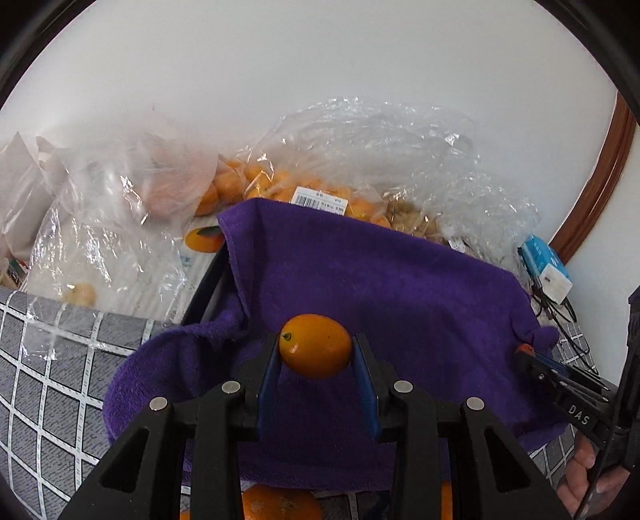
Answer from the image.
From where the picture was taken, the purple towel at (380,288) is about 21.4 cm away.
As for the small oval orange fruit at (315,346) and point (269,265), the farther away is point (269,265).
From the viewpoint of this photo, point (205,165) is 21.7 cm away.
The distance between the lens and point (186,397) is 9.6 cm.
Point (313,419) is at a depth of 12.6 cm.
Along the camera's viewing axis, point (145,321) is 13.7 cm out.
